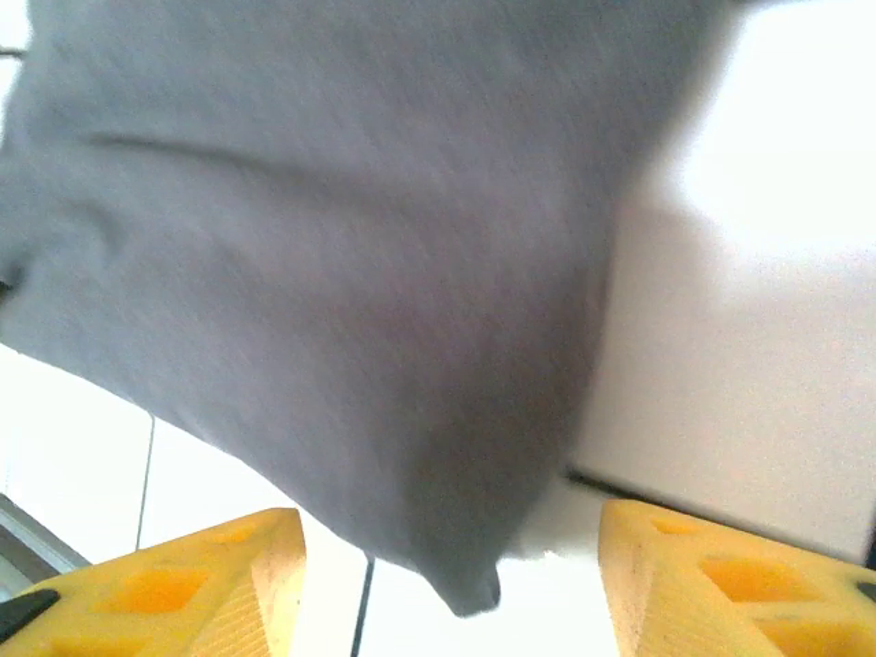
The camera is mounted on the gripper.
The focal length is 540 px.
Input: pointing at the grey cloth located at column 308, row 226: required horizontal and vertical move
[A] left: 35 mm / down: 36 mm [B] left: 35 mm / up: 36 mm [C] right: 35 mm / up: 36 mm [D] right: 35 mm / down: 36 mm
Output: B
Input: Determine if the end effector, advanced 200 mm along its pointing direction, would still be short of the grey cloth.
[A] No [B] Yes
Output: A
